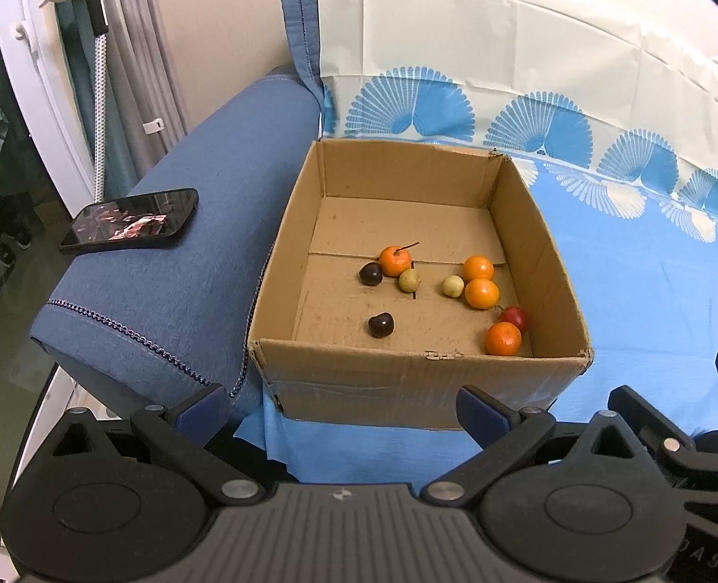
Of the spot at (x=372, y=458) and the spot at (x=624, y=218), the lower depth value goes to the spot at (x=372, y=458).
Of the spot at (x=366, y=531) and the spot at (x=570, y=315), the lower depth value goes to the spot at (x=366, y=531).
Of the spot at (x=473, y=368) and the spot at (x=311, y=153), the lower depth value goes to the spot at (x=473, y=368).
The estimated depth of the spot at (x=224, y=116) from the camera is 49.8 centimeters.
